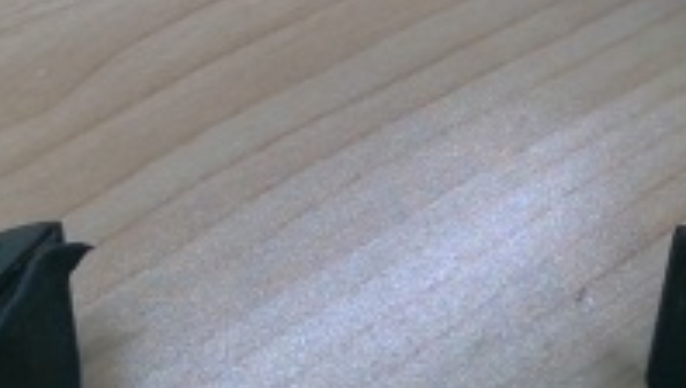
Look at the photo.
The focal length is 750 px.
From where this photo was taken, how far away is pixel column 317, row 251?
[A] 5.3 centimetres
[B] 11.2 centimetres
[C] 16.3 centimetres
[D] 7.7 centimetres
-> [B] 11.2 centimetres
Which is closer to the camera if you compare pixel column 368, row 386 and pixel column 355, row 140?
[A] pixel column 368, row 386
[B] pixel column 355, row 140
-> [A] pixel column 368, row 386
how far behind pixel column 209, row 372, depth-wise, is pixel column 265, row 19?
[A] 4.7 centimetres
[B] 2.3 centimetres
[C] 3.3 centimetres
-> [C] 3.3 centimetres
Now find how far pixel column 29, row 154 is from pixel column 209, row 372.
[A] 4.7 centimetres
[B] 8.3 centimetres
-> [A] 4.7 centimetres
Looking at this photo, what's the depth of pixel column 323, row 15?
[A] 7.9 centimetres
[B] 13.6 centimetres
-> [B] 13.6 centimetres
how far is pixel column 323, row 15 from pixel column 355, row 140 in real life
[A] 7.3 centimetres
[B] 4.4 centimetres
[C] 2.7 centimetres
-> [C] 2.7 centimetres
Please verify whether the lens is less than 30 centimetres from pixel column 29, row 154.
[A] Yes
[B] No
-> [A] Yes
